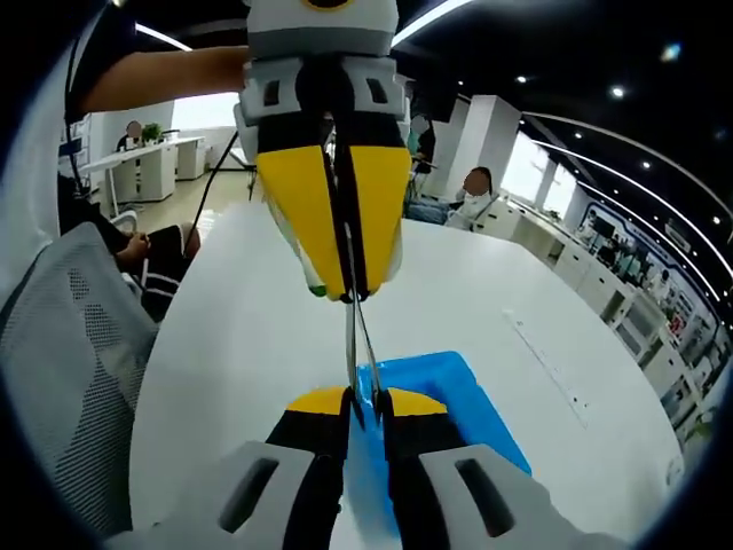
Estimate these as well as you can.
**Not the pixel distance, the real one: how far is pixel (207, 425) from pixel (186, 199) (inches)? Roughly is fine.**
It comes to 123 inches.

**Please compare pixel (386, 374) and pixel (170, 211) and say which is nearer to the camera.**
Pixel (386, 374) sits closer.

**Report the depth value at pixel (186, 199). Use inches. Roughly is fine.**
The depth is 87 inches.

**Give the 3D distance separating pixel (355, 235) and pixel (427, 268). Use inches. Roughly is fine.**
Somewhere around 18 inches.

